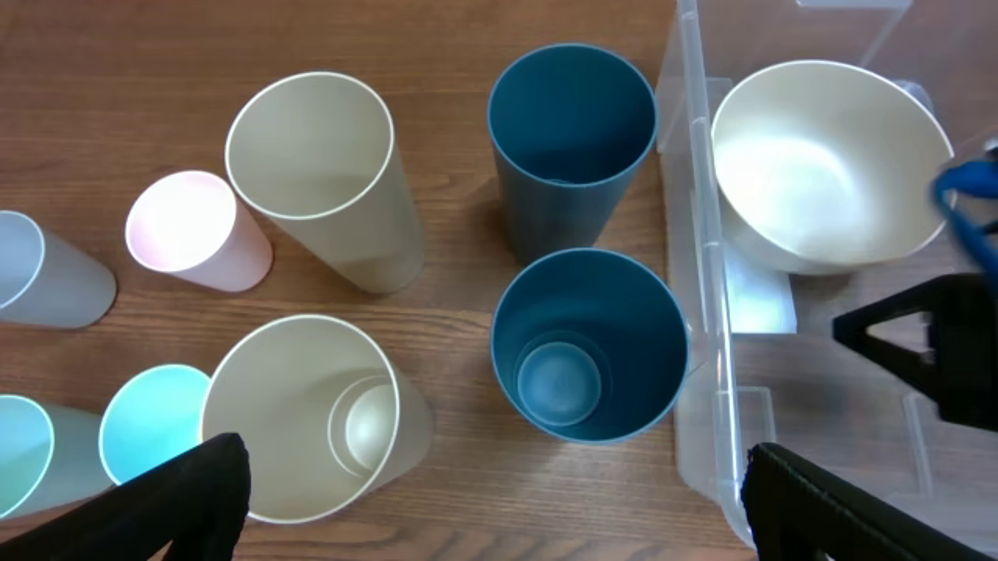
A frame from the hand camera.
**Question:** Imagine arms parked at each side of the frame. Which arm, left or right, would need to stretch less to reach the light blue cup near [150, 421]?
**Answer:** left

**Question:** If fog creeps into the image from the top edge, which of the light blue cup near [150, 421] or the pink cup near [195, 239] is swallowed first?
**Answer:** the pink cup

